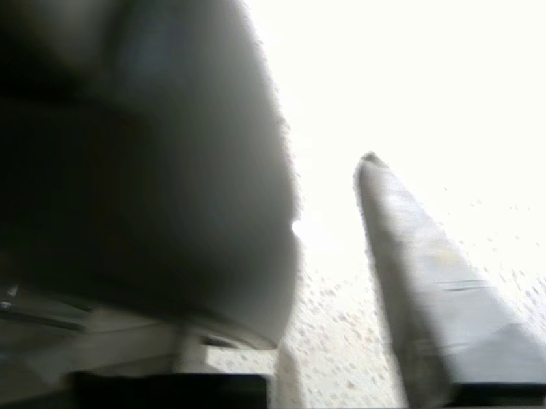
[request] How far away does pixel 347,116 sit from the point where this was shot?
[reply] 273 mm, roughly.
[request] Next, the distance between pixel 524,309 and pixel 291,99.
[reply] They're about 180 mm apart.
[request] Less than 500 mm from the camera: is that where pixel 291,99 is? Write 1 for yes and 0 for no.
[reply] 1
[request] Give me the depth of pixel 282,25.
[reply] I'd say 303 mm.
[request] How far into the scene is pixel 312,38, counting from the camera?
[reply] The camera is 297 mm from pixel 312,38.
